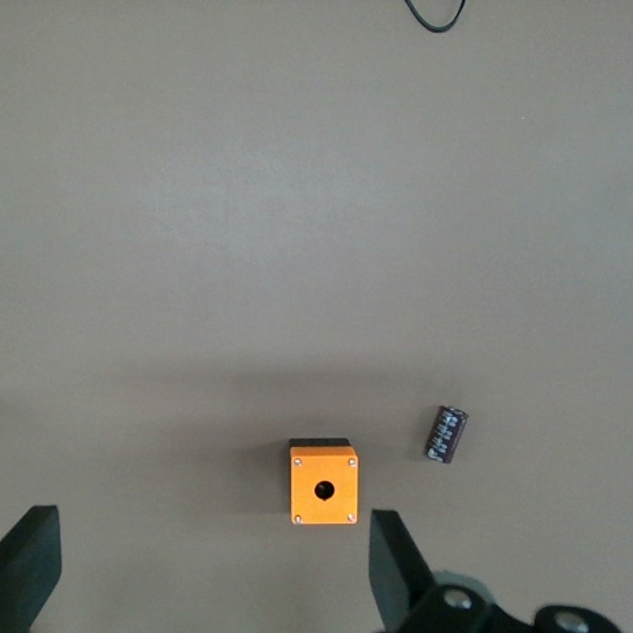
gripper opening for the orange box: 7.2 cm
